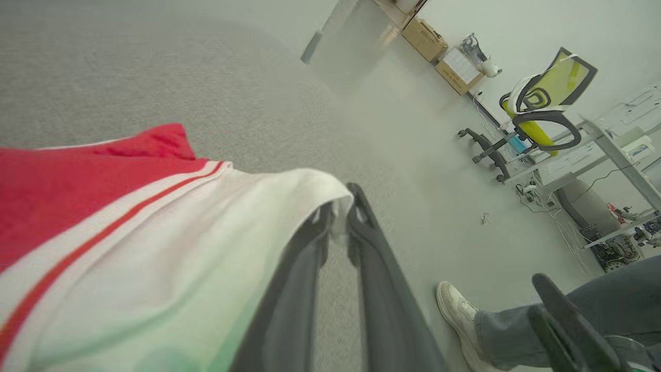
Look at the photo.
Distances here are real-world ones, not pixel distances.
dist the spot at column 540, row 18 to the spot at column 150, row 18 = 3.52 metres.
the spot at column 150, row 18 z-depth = 0.28 metres.
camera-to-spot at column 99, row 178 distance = 0.16 metres.
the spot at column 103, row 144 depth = 0.17 metres.
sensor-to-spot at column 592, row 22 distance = 2.28 metres.
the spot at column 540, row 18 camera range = 2.46 metres.
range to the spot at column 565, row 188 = 2.58 metres.
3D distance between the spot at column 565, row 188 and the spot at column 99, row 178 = 3.58 metres.
